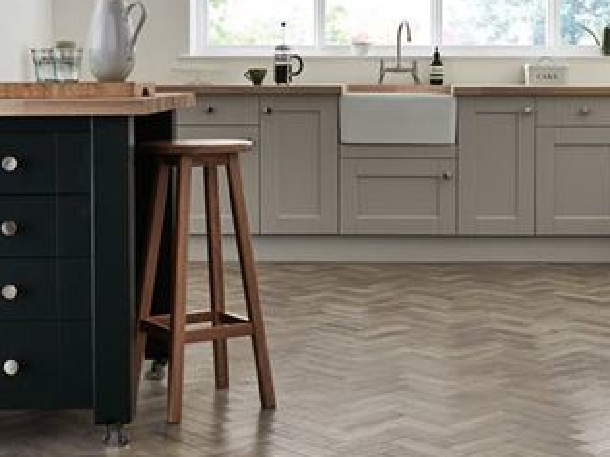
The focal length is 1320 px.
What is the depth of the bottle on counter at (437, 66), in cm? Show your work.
Endpoints: (436, 46), (436, 85)
Actual size ~ 21.1 cm
Size in pixels = 85 - 46 = 39 px
Distance = focal length * actual size / size in pixels = 1320 * 21.1 / 39 = 714.2 cm
